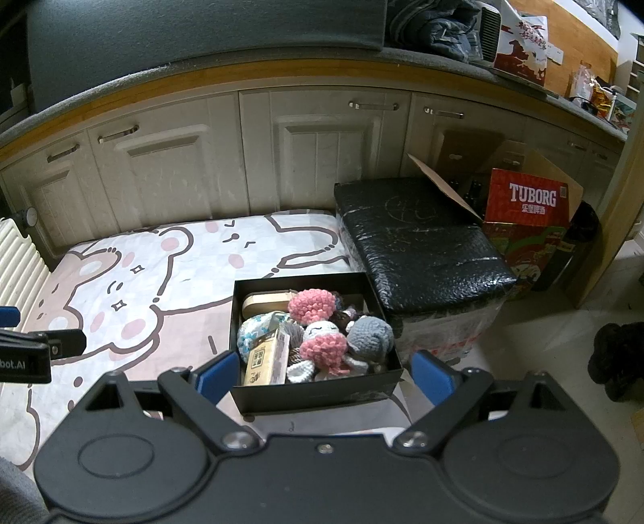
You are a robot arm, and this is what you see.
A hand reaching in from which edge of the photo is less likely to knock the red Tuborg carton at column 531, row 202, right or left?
left
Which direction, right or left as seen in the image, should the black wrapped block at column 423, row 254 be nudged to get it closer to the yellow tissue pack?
left
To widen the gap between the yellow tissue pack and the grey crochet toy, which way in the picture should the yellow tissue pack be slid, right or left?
left
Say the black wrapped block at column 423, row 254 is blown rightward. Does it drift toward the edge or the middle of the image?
the edge
